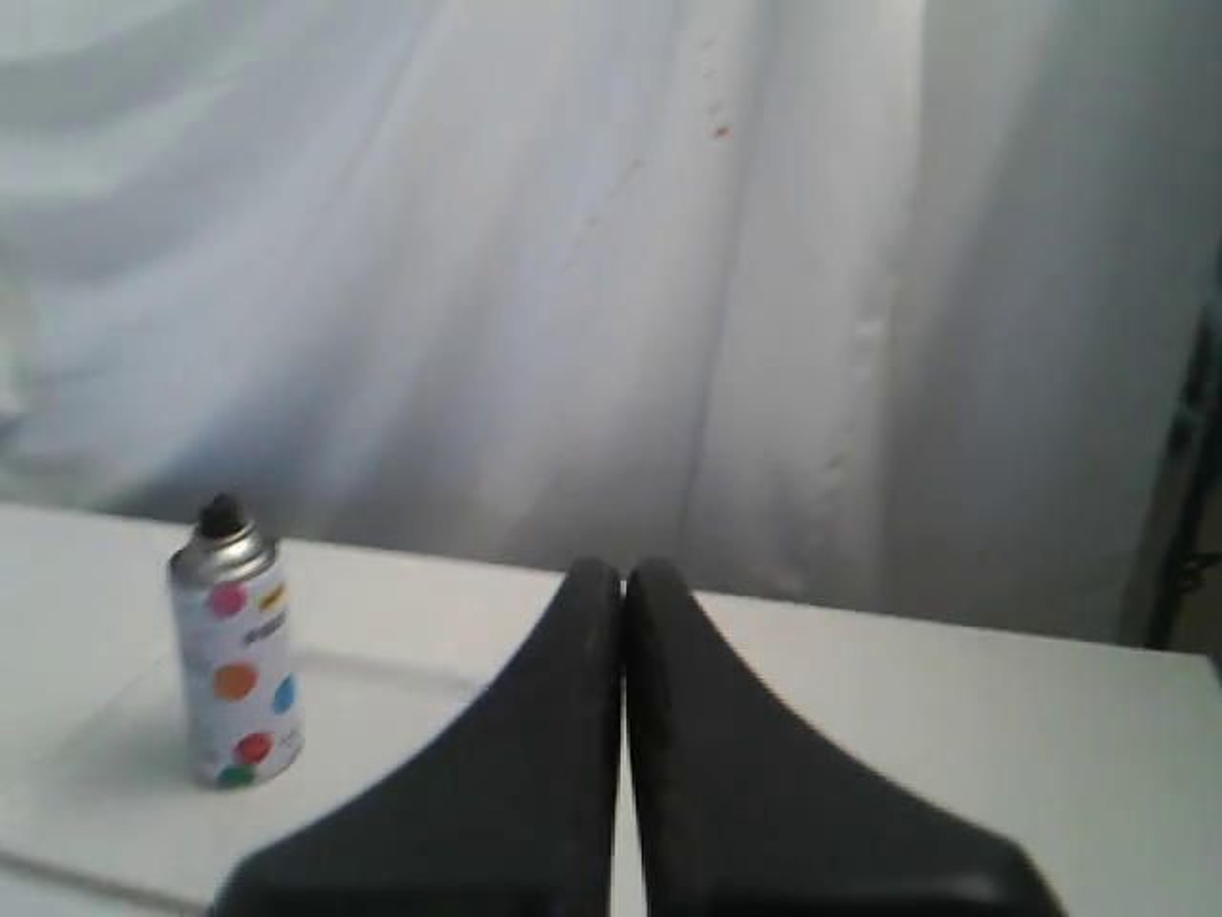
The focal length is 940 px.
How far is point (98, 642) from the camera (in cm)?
67.5
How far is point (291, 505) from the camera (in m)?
0.993
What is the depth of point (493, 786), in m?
0.066
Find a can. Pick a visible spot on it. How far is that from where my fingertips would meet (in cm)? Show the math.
Where the fingertips would meet: pixel (621, 681), depth ~ 12.0 cm
Can: pixel (226, 577), depth ~ 49.1 cm
Ahead = object depth - fingertip depth = 49.1 - 12.0 = 37.1 cm
Right of the fingertips ~ -20.0 cm
Down from the fingertips ~ 5.0 cm
Total distance = sqrt(ahead**2 + right**2 + down**2) = sqrt(37.1**2 + (-20.0)**2 + 5.0**2) = 42.4 cm
